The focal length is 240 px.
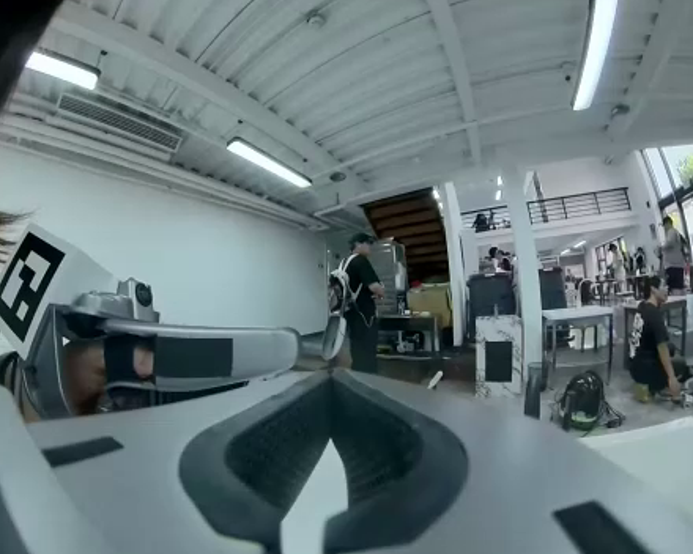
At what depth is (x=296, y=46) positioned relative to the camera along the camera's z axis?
1224mm

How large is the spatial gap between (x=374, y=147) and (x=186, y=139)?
218.0cm

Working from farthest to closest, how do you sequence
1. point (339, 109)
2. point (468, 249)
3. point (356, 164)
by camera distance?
point (468, 249), point (356, 164), point (339, 109)

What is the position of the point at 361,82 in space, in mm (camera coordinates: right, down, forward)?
(143, -1625, 1619)

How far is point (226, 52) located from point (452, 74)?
5.654 ft

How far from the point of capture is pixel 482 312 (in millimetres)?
2823

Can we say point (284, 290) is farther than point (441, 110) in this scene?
Yes

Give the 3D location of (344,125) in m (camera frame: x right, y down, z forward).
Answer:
(-0.013, -1.576, 2.177)

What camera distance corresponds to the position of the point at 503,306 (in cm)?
270.7

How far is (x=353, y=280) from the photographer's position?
2.373 m

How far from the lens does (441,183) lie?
9.942ft

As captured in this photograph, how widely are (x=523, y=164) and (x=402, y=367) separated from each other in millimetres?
3030

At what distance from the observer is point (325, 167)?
2687mm

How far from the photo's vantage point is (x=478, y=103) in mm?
1789

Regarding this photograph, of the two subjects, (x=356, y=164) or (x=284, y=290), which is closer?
(x=356, y=164)

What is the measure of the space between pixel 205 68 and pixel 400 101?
171.6 cm

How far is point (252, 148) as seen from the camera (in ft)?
6.306

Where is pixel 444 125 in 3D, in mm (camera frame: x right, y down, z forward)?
(1084, -1616, 2168)

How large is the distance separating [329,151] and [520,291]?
9.111 ft

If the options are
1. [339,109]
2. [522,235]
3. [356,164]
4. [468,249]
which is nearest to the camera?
[339,109]

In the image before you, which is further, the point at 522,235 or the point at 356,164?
the point at 356,164

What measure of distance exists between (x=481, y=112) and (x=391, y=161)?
1282 millimetres

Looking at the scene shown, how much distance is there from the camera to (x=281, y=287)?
157.54 inches
